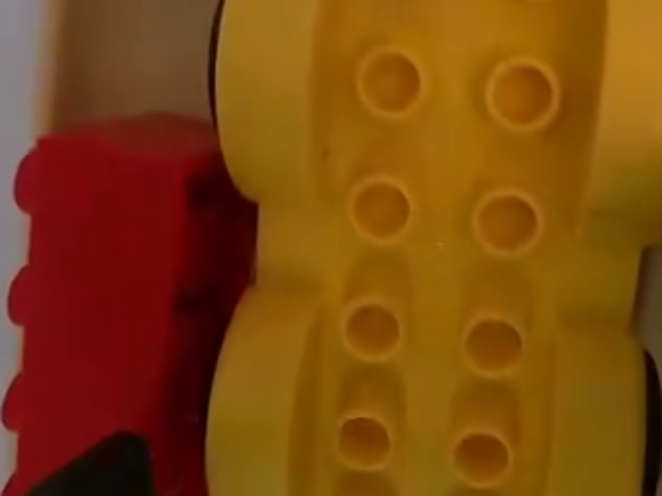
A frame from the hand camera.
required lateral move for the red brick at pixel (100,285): Left.
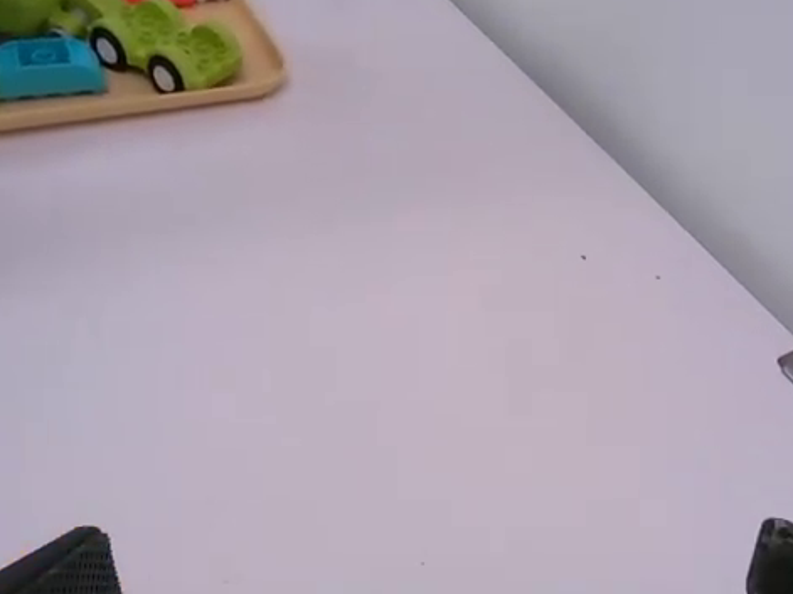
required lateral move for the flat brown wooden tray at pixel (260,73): Left.
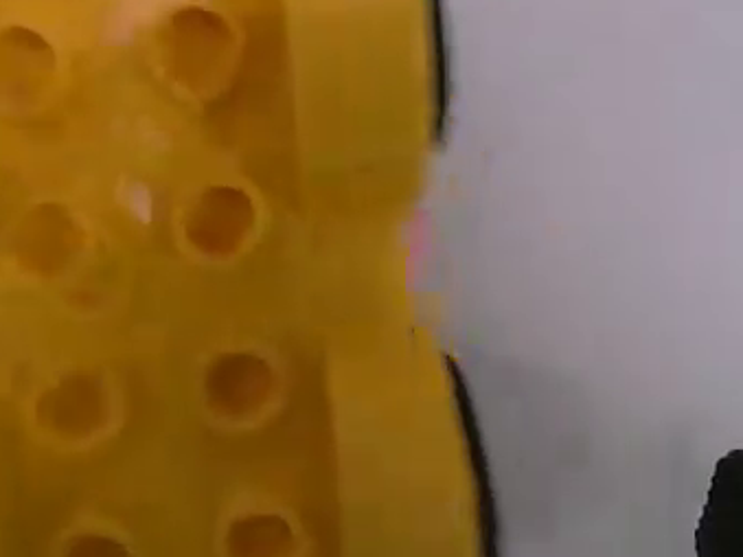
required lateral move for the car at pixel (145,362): Left.
